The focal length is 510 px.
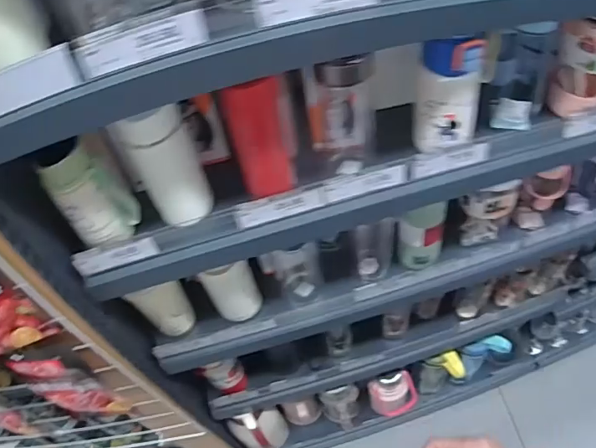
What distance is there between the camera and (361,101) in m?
0.59

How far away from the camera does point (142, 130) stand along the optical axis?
0.51 metres

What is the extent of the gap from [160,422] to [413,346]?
0.58 metres

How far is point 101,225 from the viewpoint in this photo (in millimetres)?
562

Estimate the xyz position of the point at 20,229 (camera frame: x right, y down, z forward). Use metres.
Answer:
(-0.297, 0.005, 0.490)

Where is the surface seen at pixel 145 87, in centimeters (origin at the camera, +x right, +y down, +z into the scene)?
(-13.3, -11.7, 41.9)

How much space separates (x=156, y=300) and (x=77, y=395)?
0.632 ft

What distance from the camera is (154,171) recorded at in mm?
562

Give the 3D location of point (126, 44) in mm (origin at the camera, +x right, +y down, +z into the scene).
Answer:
(-137, -141, 373)

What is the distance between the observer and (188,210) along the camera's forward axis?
619 millimetres

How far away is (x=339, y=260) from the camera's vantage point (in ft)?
2.97

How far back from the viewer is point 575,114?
0.61m

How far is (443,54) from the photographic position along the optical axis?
50.8 centimetres

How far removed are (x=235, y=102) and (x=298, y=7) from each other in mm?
137

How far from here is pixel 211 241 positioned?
0.60 metres
